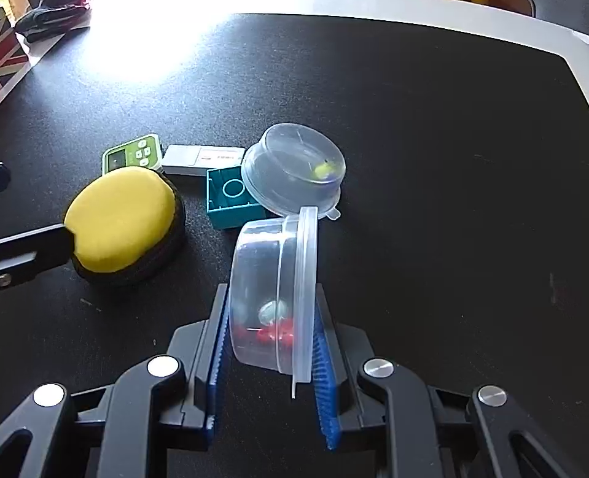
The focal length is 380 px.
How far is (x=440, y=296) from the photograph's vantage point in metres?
0.193

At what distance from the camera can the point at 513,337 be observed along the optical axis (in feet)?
0.578

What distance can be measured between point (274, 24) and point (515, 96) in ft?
0.812

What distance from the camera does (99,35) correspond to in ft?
1.247

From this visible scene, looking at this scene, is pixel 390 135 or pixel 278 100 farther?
pixel 278 100

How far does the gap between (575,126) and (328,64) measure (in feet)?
0.757

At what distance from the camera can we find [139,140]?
0.847 ft

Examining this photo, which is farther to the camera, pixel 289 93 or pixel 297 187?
pixel 289 93

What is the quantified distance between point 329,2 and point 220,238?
0.316 metres

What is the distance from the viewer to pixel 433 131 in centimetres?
25.4

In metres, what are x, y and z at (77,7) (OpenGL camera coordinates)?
(-0.308, 0.328, -0.400)

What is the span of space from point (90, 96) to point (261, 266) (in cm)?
30.9

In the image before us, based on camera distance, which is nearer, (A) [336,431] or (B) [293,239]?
(A) [336,431]

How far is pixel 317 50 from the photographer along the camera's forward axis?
0.315 metres

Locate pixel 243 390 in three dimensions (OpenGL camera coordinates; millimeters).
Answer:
(-24, -75, -175)

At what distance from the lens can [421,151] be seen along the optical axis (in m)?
0.244

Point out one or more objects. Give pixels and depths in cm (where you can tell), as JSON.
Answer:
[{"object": "black table", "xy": [451, 205], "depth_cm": 22.2}, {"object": "teal block", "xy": [230, 199], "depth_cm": 20.8}, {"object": "clear plastic cup", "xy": [273, 291]}]

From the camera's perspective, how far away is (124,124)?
281 millimetres
